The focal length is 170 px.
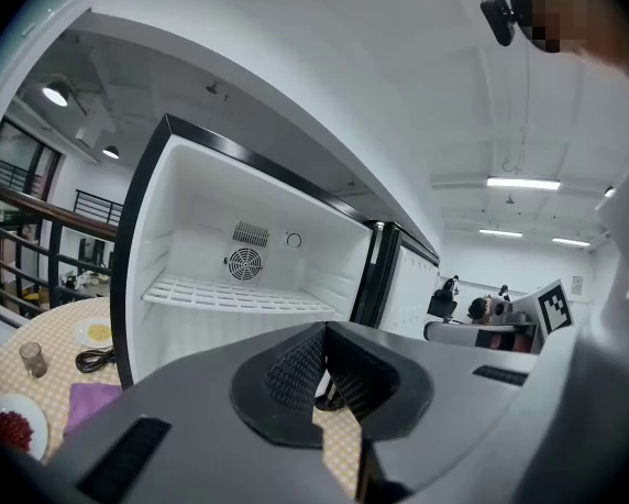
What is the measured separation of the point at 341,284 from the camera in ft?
1.228

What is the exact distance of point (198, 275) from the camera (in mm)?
309

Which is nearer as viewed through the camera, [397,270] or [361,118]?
[397,270]

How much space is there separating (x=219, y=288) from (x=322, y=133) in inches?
50.37

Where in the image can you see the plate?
(39, 430)

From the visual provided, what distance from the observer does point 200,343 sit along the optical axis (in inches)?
12.82

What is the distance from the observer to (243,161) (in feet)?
0.527

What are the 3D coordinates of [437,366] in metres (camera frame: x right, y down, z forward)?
(0.045, 0.045, 0.047)

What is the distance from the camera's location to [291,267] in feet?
1.470

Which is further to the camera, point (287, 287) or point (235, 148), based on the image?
point (287, 287)

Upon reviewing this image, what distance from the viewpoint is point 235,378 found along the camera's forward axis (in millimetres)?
50

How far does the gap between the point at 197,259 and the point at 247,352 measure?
12.42 inches

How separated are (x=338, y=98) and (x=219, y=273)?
154.9 centimetres

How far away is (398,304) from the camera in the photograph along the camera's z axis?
342 mm

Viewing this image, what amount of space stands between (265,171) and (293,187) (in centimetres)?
4.0

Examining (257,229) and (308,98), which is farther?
(308,98)

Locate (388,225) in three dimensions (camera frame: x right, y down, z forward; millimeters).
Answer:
(149, -53, 310)

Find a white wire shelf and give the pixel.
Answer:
(235, 295)

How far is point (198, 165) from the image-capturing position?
0.149 metres
